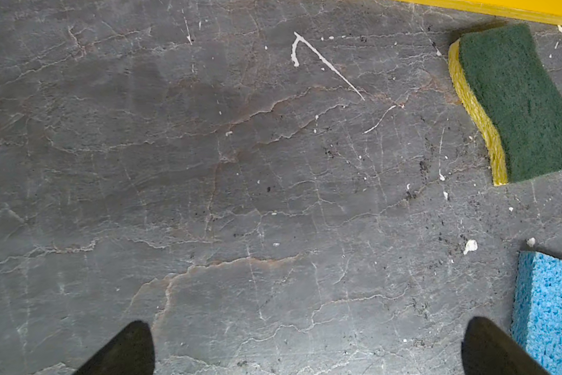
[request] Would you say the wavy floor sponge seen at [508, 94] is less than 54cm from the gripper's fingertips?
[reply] yes
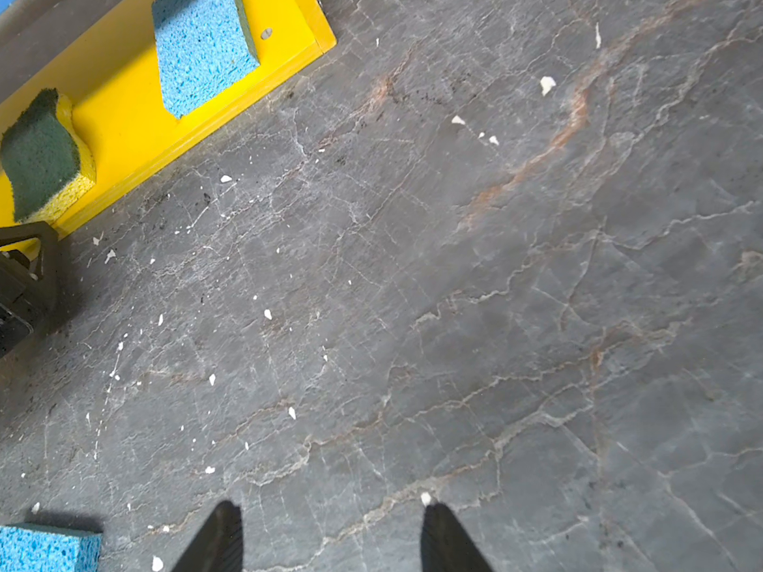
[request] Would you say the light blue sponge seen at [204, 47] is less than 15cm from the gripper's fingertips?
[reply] no
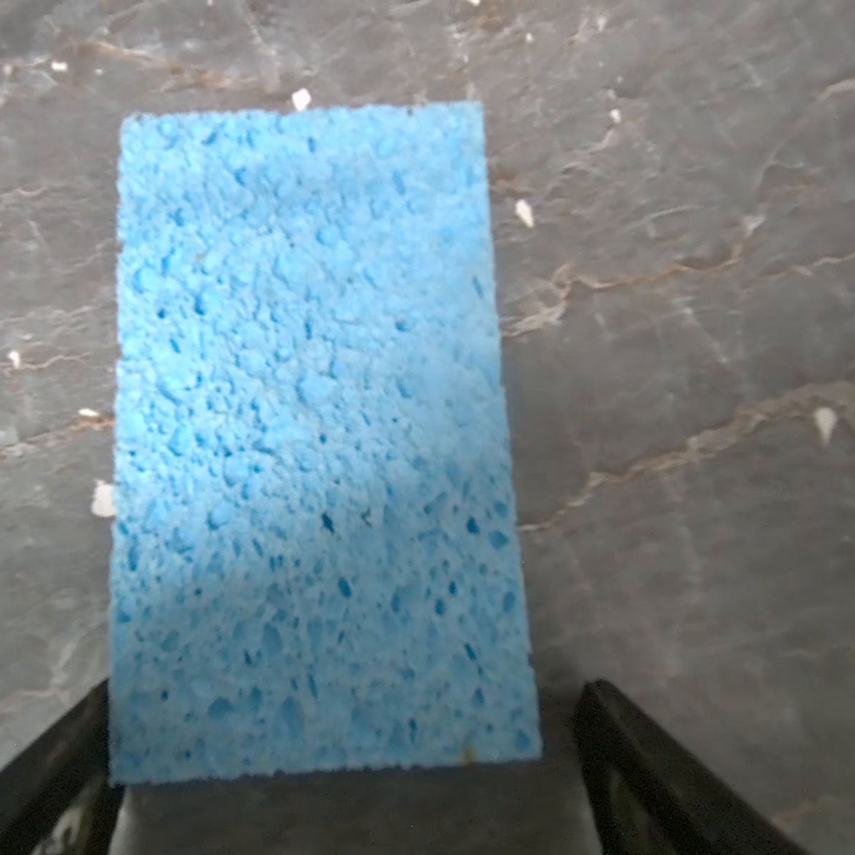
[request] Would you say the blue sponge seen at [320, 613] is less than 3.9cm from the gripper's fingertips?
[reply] yes
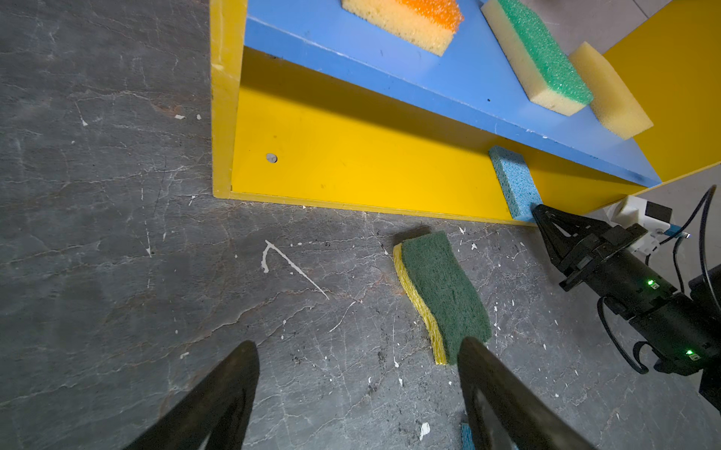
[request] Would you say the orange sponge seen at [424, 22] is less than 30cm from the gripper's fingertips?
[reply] yes
